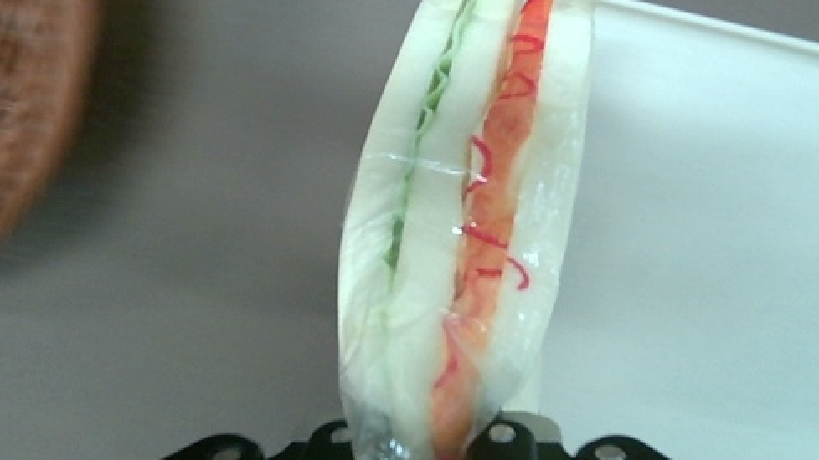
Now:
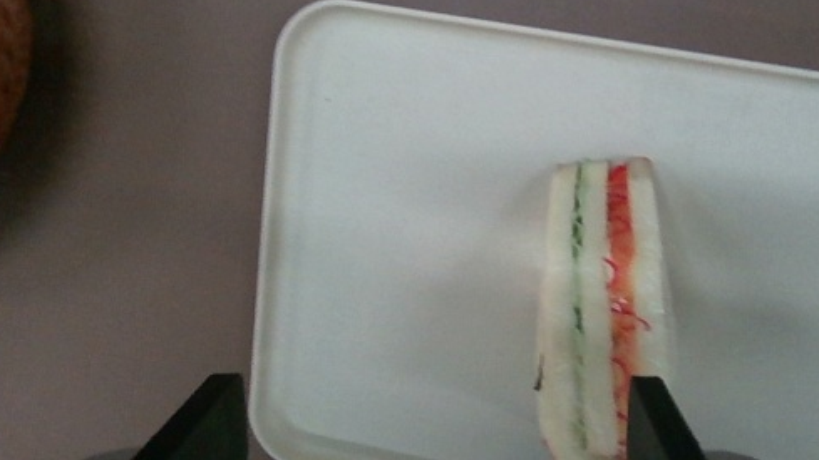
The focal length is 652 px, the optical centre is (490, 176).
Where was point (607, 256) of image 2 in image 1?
moved
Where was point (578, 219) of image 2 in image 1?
moved
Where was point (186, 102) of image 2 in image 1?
[318, 93]
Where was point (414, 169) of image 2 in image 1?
[603, 191]
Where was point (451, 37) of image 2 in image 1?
[672, 39]
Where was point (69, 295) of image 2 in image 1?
[140, 315]
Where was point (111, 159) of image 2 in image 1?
[210, 157]
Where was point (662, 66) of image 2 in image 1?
out of view
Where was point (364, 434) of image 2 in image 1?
out of view
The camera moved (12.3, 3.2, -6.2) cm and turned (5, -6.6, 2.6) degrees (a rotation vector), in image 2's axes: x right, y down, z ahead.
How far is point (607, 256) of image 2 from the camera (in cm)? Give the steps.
Same point in image 1: it moved, so can't triangulate
Depth ~ 27.8 cm
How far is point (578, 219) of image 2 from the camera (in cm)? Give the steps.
Same point in image 1: it moved, so can't triangulate
Depth ~ 29.0 cm
